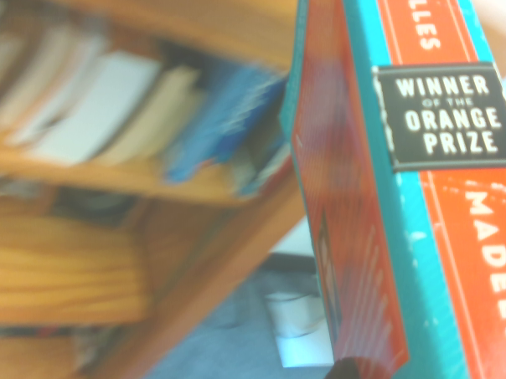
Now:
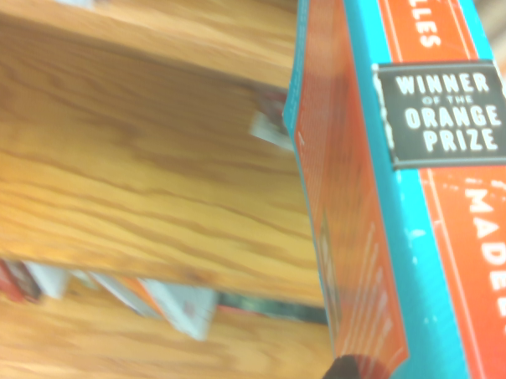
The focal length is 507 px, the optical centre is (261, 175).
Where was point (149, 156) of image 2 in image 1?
out of view
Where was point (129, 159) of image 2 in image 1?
out of view
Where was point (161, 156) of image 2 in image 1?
out of view
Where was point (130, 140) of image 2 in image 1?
out of view
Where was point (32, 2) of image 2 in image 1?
out of view
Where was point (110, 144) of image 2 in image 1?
out of view
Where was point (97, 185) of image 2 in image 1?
out of view
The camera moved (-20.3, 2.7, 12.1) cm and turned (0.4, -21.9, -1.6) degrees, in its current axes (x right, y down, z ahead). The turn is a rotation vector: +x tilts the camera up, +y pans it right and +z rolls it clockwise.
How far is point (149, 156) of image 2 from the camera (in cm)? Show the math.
Match in image 1: out of view, so can't triangulate
Depth by eye ≈ 58.0 cm
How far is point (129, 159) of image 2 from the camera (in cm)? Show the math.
Match in image 1: out of view, so can't triangulate
Depth by eye ≈ 56.9 cm
